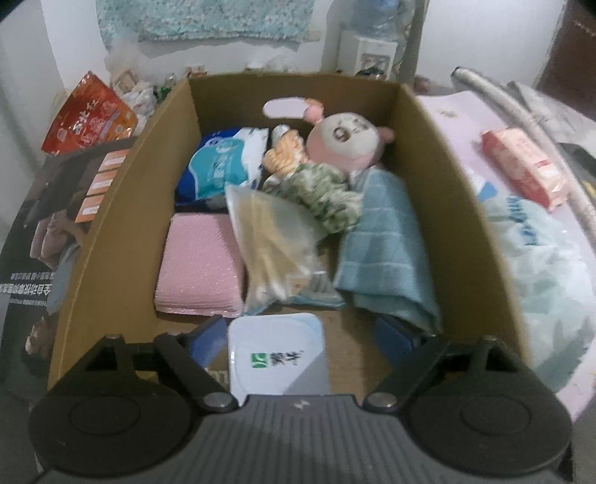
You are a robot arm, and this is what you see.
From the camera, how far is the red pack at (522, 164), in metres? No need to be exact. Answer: The red pack at (522, 164) sits about 0.35 m away.
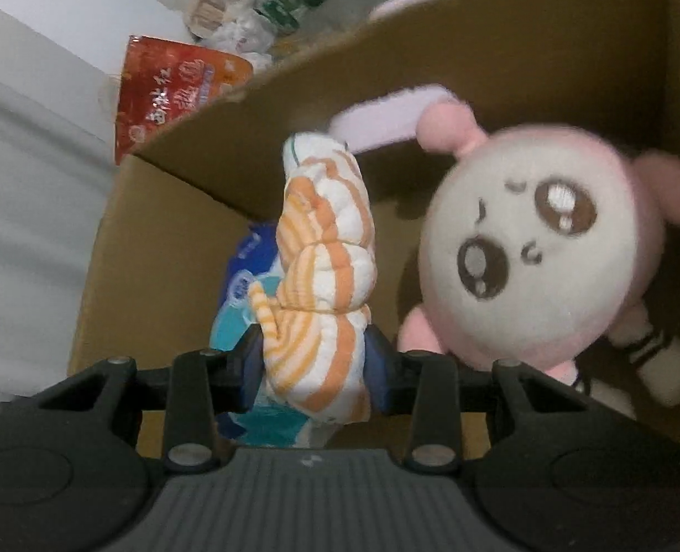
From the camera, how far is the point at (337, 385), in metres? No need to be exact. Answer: The point at (337, 385) sits about 0.12 m away.
